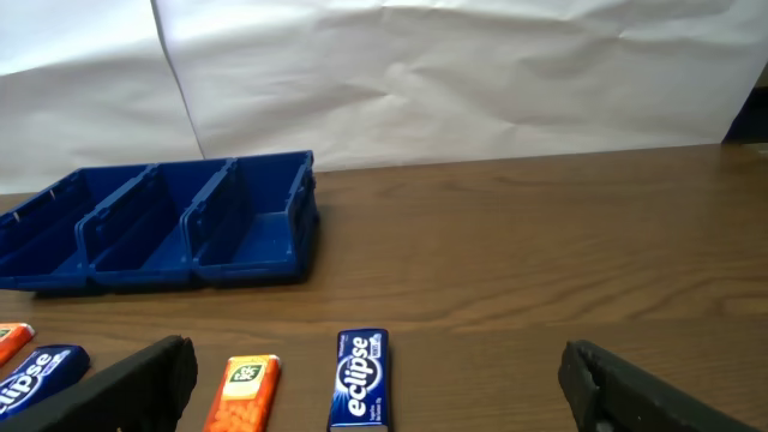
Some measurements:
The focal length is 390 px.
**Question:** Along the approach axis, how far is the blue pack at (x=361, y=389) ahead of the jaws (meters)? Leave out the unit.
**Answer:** 0.101

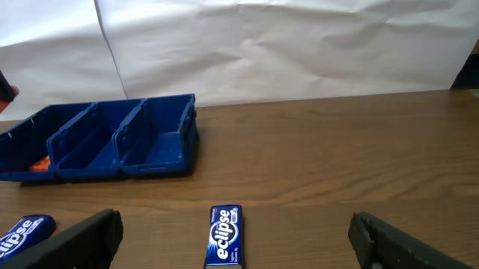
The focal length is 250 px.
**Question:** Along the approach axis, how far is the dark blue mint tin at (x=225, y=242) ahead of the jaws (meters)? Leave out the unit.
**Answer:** 0.101

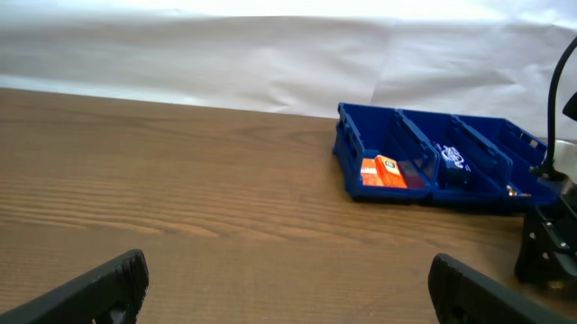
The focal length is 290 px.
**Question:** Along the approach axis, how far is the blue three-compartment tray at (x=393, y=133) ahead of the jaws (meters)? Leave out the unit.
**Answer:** 0.373

